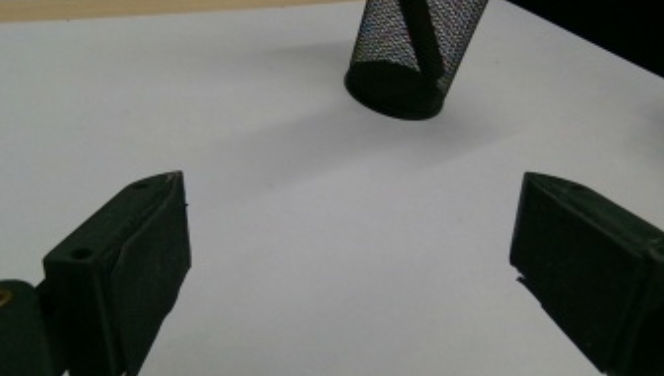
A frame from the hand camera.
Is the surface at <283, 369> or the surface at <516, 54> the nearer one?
the surface at <283, 369>
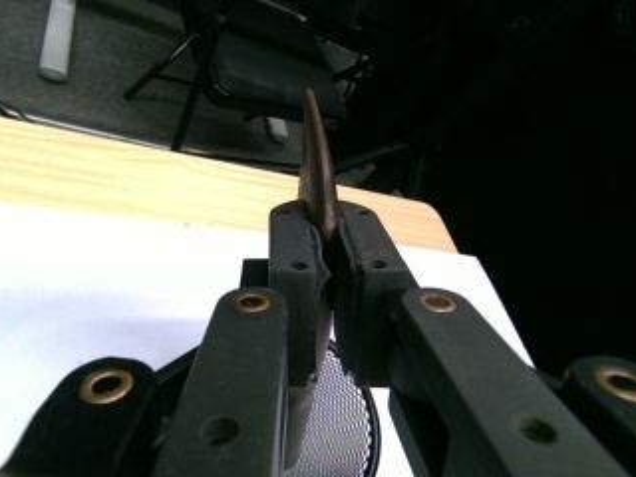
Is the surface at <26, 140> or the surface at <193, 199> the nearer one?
the surface at <26, 140>
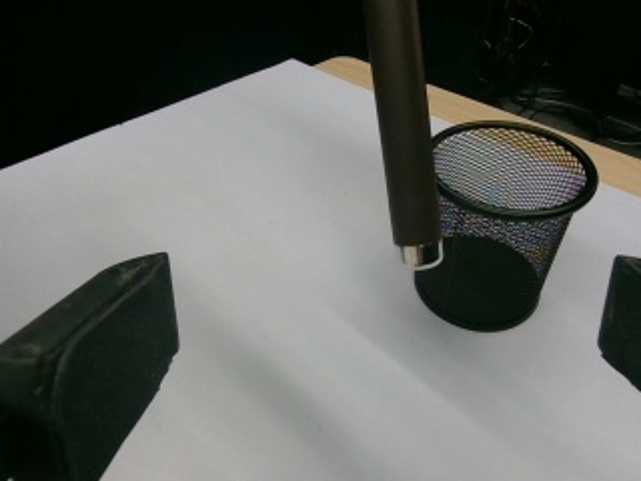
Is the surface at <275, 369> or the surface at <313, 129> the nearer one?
the surface at <275, 369>
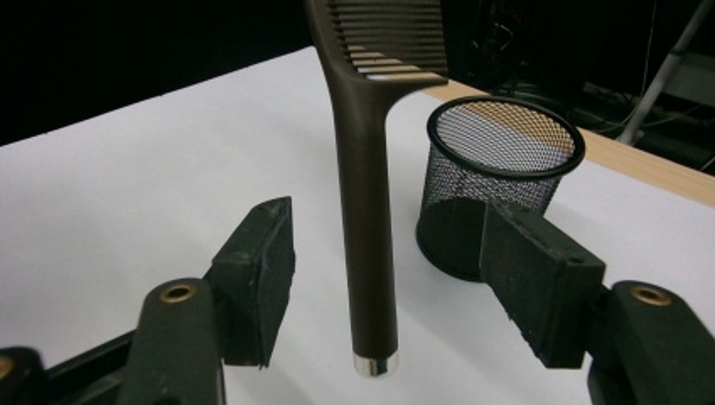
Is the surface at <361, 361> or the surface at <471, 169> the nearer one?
the surface at <361, 361>
